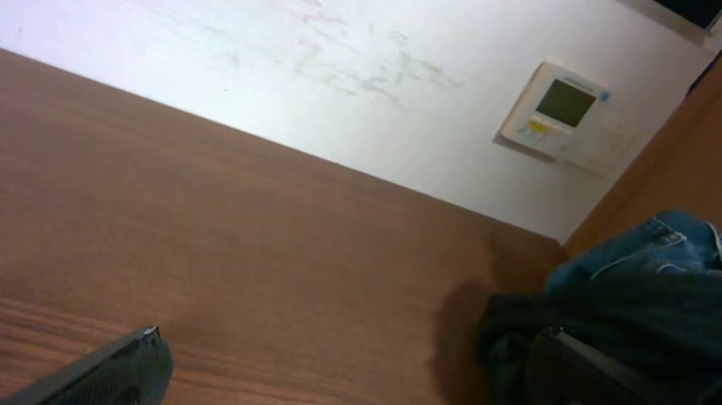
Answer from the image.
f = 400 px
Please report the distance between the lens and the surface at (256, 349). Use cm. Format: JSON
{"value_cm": 28.5}
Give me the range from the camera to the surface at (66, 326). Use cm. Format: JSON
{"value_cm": 24.0}
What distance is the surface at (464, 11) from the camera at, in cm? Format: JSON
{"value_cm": 54.0}
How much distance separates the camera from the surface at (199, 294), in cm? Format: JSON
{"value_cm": 30.6}
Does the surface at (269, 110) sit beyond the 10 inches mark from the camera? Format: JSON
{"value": true}
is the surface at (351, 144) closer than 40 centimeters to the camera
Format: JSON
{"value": false}
